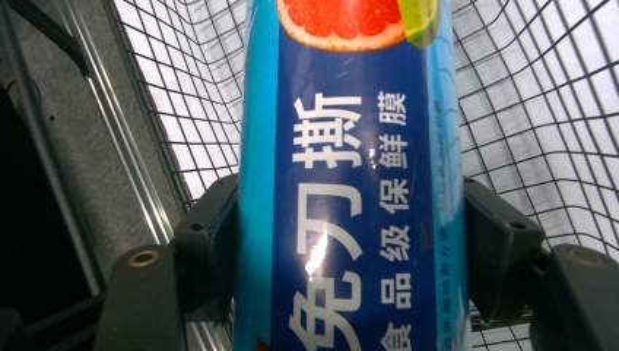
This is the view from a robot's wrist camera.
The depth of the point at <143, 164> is 1.224 meters.
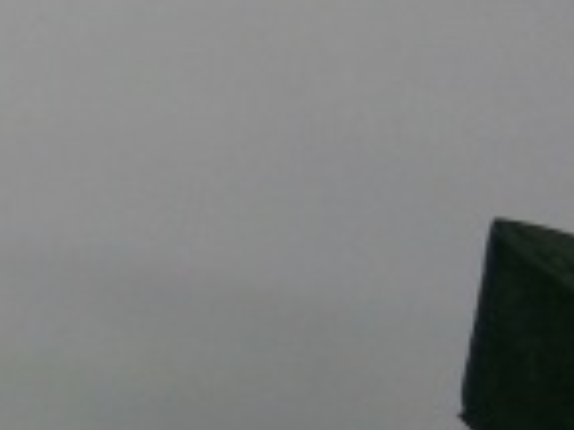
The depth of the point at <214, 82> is 0.247 meters.
